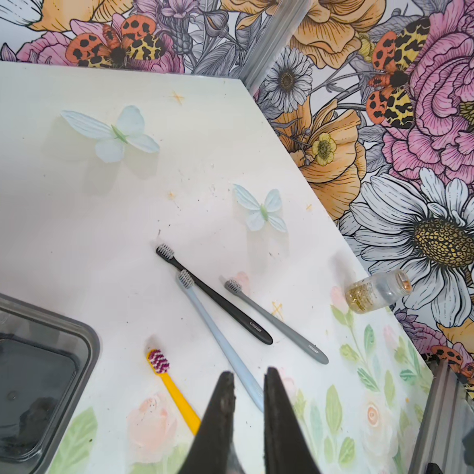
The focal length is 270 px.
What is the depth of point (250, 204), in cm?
45.7
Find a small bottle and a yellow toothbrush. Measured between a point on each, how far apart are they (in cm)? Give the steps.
Small bottle: at (381, 289), depth ≈ 43.5 cm
Yellow toothbrush: at (158, 363), depth ≈ 26.3 cm
Difference in the image plane ≈ 30.1 cm
Depth difference = 43.5 − 26.3 = 17.2 cm
Straight-line distance = √(difference in the image plane² + depth difference²) = √(30.1² + 17.2²) = 34.7 cm
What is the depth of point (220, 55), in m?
0.565
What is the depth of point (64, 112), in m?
0.344
